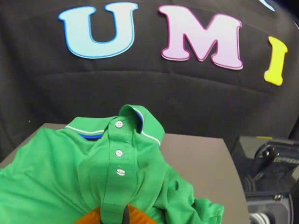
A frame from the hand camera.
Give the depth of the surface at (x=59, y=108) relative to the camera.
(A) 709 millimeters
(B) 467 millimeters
(A) 709 millimeters
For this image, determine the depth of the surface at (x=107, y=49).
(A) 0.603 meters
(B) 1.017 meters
(A) 0.603 meters
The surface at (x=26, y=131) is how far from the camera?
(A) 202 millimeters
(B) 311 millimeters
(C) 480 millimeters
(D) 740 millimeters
(D) 740 millimeters
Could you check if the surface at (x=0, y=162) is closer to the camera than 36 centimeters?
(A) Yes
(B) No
(B) No
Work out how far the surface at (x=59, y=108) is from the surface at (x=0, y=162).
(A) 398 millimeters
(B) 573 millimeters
(B) 573 millimeters
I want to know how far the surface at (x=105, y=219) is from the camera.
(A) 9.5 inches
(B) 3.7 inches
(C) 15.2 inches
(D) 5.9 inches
(B) 3.7 inches
